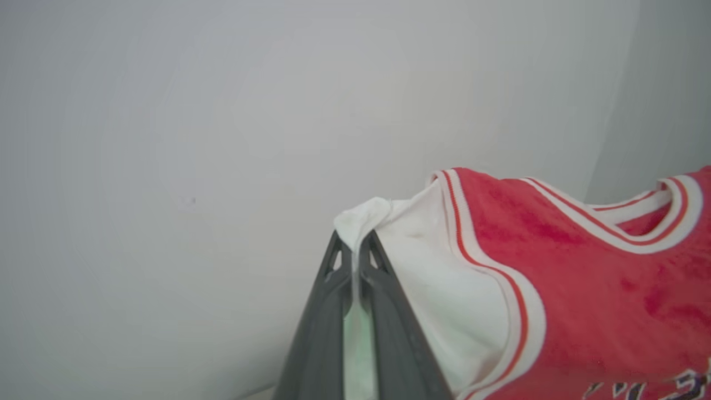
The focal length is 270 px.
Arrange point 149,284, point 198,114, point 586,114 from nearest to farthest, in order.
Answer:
point 198,114 < point 149,284 < point 586,114

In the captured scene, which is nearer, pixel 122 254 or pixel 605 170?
pixel 122 254

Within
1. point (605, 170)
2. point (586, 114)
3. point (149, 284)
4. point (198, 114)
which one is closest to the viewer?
point (198, 114)

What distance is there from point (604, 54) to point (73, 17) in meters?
0.764

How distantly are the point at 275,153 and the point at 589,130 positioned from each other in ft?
1.891

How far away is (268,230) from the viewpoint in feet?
1.411

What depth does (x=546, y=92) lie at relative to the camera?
0.440 metres

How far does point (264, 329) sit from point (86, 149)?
1.297 feet

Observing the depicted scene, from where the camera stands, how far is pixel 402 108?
393 mm

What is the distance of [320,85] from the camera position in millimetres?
353

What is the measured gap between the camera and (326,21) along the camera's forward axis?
1.056 ft

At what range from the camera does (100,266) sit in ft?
1.213

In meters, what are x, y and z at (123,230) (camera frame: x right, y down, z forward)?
(-0.320, 0.053, 0.369)

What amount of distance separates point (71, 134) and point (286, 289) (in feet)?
1.230

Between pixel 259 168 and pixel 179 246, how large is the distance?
6.93 inches

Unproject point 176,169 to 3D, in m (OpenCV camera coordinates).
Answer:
(-0.234, -0.030, 0.356)

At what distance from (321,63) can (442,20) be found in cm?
17.8

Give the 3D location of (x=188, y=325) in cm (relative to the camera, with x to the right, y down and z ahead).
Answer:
(-27.6, 22.3, 44.8)

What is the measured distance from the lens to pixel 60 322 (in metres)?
0.361

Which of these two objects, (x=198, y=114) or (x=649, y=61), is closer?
(x=198, y=114)

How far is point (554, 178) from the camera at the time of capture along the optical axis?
0.548 metres

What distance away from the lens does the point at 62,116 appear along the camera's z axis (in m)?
0.292

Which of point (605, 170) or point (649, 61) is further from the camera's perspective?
point (605, 170)
